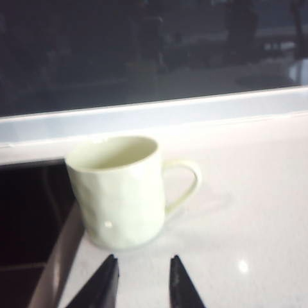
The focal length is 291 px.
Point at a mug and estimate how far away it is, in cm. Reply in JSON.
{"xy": [121, 191], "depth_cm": 25.6}
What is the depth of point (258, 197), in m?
0.35
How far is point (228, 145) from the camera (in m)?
0.50
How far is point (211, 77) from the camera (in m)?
0.60
